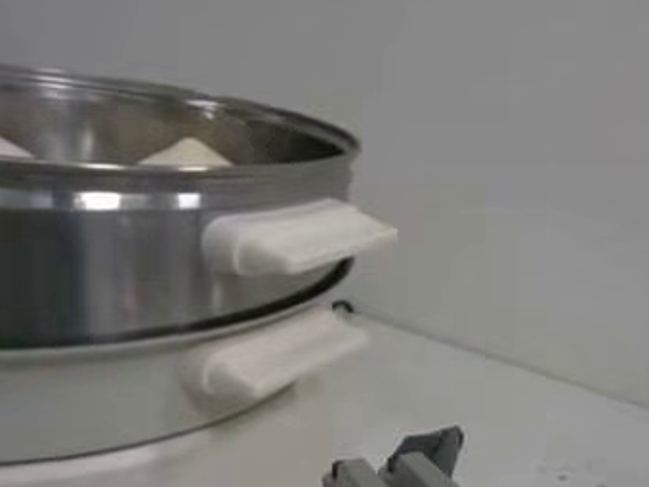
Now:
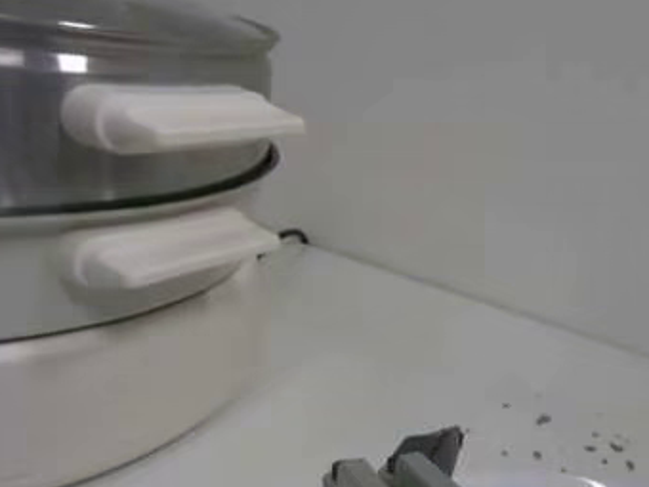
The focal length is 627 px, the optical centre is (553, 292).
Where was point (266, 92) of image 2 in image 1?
[350, 198]
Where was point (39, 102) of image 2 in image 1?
[175, 237]
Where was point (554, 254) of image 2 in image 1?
[596, 323]
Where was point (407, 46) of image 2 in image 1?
[454, 129]
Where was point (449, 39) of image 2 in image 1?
[495, 123]
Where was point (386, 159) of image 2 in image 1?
[432, 233]
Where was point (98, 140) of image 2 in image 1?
[231, 268]
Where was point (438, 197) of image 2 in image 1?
[482, 269]
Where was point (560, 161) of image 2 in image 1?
[602, 236]
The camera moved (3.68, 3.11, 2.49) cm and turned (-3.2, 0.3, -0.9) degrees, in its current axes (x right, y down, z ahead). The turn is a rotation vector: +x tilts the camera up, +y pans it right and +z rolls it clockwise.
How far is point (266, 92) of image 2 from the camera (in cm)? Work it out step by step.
In image 1: (350, 198)
Lens distortion: small
Without the rotation = (350, 198) rotated by (3.2, -0.3, 0.9) degrees = (346, 158)
Disparity in x = 346 - 266 = 80 px
Pixels from centre = 346 - 553 = -207 px
Depth = (focal length * move right - pixels from centre * move ahead) / disparity = (627 * 3.68 - (-207) * 2.49) / 80 = (2307.36 - (-515.43)) / 80 = 2822.79 / 80 = 35.3 cm
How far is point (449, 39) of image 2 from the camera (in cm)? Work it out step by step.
In image 1: (495, 123)
Lens distortion: small
Without the rotation = (495, 123) rotated by (3.2, -0.3, 0.9) degrees = (494, 84)
Disparity in x = 494 - 449 = 45 px
Pixels from centre = 494 - 553 = -59 px
Depth = (focal length * move right - pixels from centre * move ahead) / disparity = (627 * 3.68 - (-59) * 2.49) / 45 = (2307.36 - (-146.91)) / 45 = 2454.27 / 45 = 54.5 cm
